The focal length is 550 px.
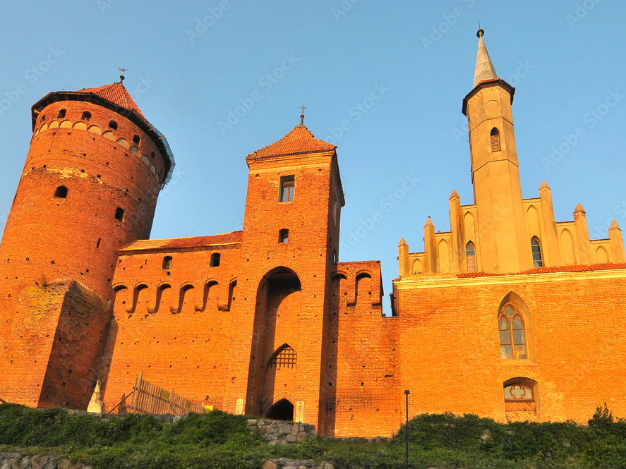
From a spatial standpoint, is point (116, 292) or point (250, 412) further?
point (116, 292)

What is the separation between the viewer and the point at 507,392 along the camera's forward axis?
1820 cm

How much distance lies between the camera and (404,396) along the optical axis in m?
18.5

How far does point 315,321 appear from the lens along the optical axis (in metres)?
19.9

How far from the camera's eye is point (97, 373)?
2234 centimetres

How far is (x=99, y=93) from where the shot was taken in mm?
27160

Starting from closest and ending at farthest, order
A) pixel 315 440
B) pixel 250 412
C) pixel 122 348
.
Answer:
pixel 315 440 → pixel 250 412 → pixel 122 348

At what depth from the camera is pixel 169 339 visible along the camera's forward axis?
22.6 meters

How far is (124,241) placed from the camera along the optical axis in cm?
2549

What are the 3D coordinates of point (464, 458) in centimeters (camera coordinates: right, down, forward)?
(400, 592, 1457)

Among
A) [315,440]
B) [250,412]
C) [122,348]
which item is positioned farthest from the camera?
[122,348]

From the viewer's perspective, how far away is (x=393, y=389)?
19813 mm

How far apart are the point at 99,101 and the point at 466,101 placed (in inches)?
679

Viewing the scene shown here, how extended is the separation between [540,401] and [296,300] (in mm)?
9546

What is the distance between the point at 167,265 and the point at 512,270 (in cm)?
1434

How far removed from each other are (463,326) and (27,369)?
15656 mm

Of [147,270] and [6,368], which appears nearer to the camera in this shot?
[6,368]

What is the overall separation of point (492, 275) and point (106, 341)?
15814 mm

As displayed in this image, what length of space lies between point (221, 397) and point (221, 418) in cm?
471

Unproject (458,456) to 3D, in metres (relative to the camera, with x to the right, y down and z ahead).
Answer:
(3.89, 5.95, 14.78)

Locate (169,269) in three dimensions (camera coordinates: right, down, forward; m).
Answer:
(-6.34, 1.56, 24.00)

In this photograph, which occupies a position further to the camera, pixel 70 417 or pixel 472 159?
pixel 472 159

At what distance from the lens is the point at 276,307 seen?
877 inches
